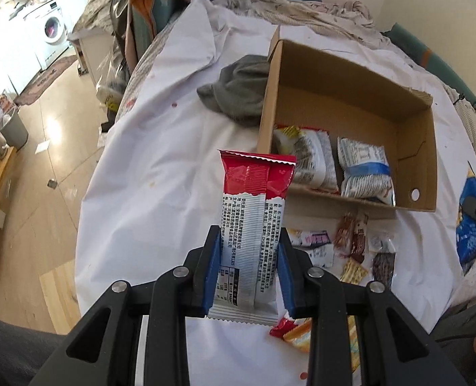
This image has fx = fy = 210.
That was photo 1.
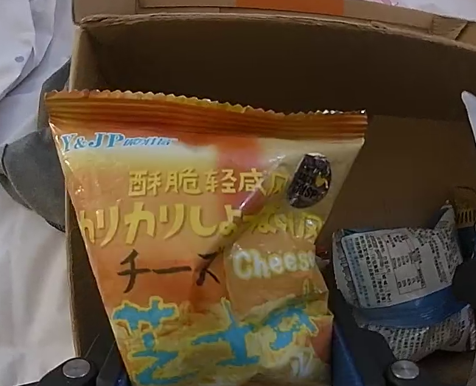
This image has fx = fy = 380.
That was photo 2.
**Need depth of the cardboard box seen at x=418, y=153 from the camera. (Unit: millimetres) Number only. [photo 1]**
251

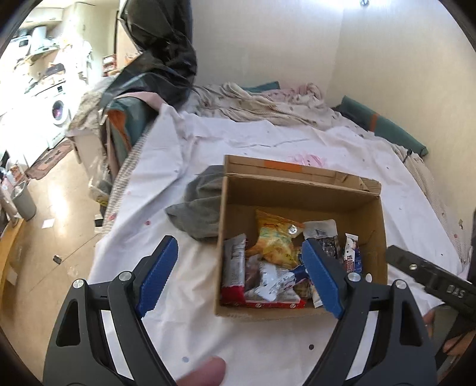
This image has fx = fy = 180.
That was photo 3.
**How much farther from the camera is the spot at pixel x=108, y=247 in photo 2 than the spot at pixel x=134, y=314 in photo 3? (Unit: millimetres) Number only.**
28

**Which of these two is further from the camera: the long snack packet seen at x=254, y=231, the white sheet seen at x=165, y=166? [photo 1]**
white sheet

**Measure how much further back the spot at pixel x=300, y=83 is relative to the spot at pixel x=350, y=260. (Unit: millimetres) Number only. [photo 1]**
44

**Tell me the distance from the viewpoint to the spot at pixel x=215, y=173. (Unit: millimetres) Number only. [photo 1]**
286

